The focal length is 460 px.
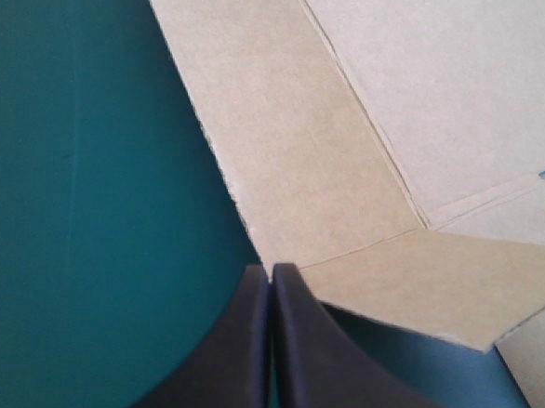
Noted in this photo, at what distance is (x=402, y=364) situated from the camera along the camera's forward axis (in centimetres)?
22.4

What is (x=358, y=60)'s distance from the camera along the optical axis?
0.262 m

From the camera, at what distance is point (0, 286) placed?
284mm

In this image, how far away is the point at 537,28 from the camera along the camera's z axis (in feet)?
0.799

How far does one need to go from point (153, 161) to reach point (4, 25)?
172 millimetres

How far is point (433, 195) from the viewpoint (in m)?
0.237

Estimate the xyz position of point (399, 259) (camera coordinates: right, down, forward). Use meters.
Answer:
(0.051, 0.022, 0.189)

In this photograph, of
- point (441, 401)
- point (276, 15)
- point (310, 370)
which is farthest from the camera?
point (276, 15)

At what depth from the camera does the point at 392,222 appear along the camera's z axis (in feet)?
0.754

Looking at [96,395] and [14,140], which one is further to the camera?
[14,140]

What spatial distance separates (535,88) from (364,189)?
10.2 centimetres

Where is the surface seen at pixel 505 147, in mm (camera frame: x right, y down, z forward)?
(117, -29, 234)

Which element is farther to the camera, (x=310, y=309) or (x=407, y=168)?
(x=407, y=168)

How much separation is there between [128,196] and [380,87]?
0.529ft

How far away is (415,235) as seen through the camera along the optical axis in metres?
0.220

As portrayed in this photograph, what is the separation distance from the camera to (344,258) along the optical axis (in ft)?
0.681

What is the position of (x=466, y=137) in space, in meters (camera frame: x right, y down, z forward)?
(0.100, -0.035, 0.240)

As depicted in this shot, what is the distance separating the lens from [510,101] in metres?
0.239

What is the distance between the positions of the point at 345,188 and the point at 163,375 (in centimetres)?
13.8

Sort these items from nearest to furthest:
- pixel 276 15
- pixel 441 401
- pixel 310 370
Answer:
pixel 310 370 → pixel 441 401 → pixel 276 15

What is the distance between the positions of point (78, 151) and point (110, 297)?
0.320ft

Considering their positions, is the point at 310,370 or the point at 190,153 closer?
the point at 310,370

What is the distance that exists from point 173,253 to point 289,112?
0.104 m
